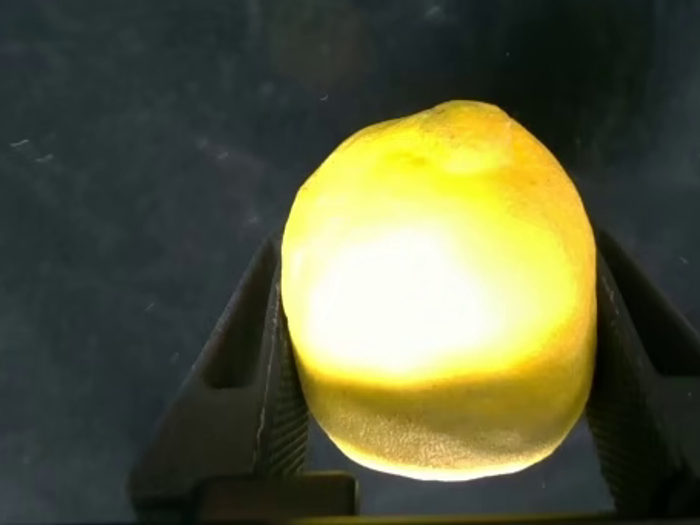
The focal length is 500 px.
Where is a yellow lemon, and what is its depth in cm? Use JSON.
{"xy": [439, 247], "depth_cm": 7.7}
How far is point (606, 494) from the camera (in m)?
0.23
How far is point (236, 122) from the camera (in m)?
0.12
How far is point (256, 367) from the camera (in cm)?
8.4
